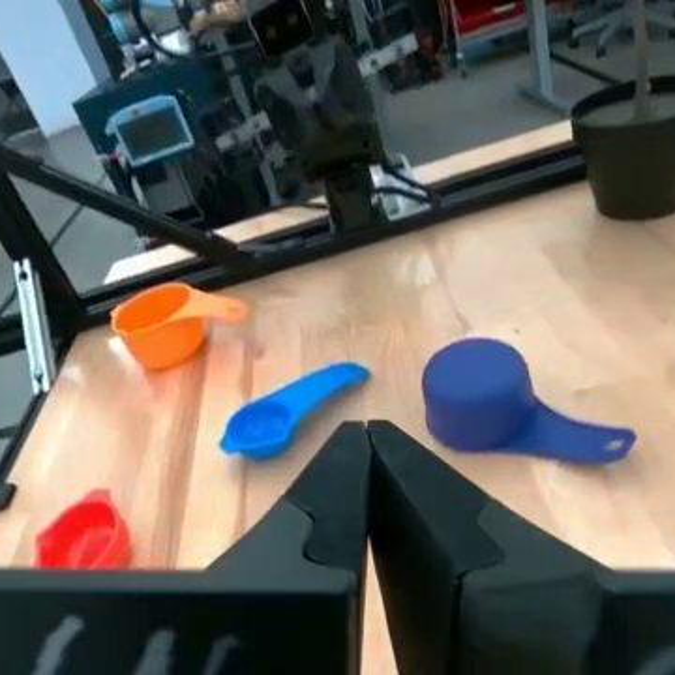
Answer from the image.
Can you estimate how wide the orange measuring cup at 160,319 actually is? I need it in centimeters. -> To grasp the orange measuring cup at 160,319, the gripper must open about 9.3 cm.
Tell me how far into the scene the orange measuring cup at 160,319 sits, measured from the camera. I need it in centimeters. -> The orange measuring cup at 160,319 sits 59.6 cm from the camera.
